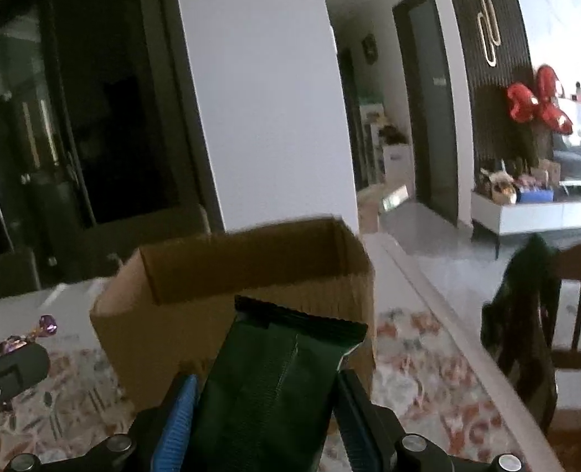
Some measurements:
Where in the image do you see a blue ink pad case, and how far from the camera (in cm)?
not in the image
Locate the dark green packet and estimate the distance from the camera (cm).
(261, 420), 9.6 cm
